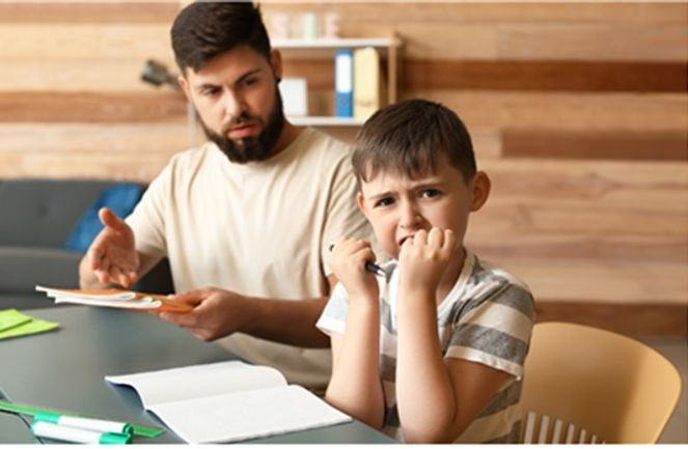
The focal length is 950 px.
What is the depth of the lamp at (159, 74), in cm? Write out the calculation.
Opposite edges: (141, 71), (179, 87)
True size across the view ≈ 21.3 cm
Size in pixels = √((179 − 141)² + (87 − 71)²) = 41 px
Depth = focal length × true size ÷ size in pixels = 950 × 21.3 ÷ 41 = 493.5 cm
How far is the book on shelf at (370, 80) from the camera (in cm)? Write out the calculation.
Opposite edges: (365, 47), (365, 121)
True size across the view ≈ 35.1 cm
Size in pixels = 121 − 47 = 74 px
Depth = focal length × true size ÷ size in pixels = 950 × 35.1 ÷ 74 = 450.6 cm
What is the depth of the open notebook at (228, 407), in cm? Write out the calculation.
Opposite edges: (105, 378), (352, 419)
True size across the view ≈ 34.4 cm
Size in pixels = √((352 − 105)² + (419 − 378)²) = 250 px
Depth = focal length × true size ÷ size in pixels = 950 × 34.4 ÷ 250 = 130.7 cm
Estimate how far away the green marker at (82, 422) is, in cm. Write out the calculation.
Opposite edges: (33, 417), (132, 430)
True size across the view ≈ 12.5 cm
Size in pixels = √((132 − 33)² + (430 − 417)²) = 100 px
Depth = focal length × true size ÷ size in pixels = 950 × 12.5 ÷ 100 = 118.8 cm
